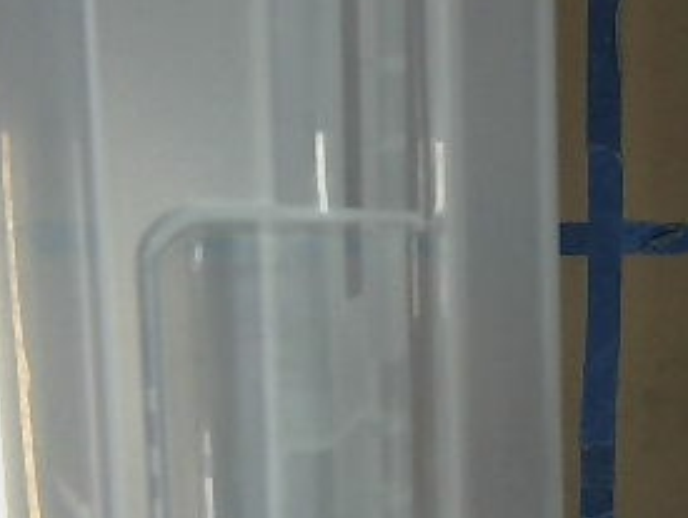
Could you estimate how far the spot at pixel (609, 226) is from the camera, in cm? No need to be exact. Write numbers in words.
thirty-three centimetres
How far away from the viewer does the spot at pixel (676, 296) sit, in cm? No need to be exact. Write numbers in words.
thirty-three centimetres
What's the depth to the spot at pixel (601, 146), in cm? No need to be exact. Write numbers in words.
thirty-two centimetres
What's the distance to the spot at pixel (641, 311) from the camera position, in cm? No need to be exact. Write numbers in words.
thirty-three centimetres
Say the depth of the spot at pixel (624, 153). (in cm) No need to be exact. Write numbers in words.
thirty-two centimetres
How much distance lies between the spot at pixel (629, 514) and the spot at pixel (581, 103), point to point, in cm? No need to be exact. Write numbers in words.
twelve centimetres
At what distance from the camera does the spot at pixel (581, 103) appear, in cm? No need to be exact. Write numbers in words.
thirty-two centimetres
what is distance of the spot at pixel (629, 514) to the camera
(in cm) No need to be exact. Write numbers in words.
thirty-four centimetres
